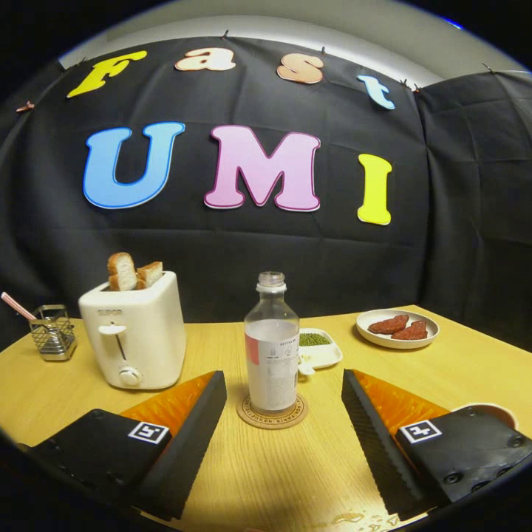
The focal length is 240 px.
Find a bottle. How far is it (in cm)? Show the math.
Position in the image: (271, 322)
Edge pixels: (245, 343), (298, 343)
Size in the image = 298 - 245 = 53 px
Actual size ≈ 5.0 cm
Depth = focal length · actual size / size in the image = 240 · 5.0 / 53 = 22.6 cm
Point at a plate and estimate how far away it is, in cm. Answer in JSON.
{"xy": [373, 316], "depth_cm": 56.7}
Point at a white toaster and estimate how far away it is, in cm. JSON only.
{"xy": [133, 318], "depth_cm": 23.2}
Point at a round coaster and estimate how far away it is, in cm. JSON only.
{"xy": [264, 422], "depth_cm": 22.2}
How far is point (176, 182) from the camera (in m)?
0.522
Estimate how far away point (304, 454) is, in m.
0.176
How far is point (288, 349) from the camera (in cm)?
21.9
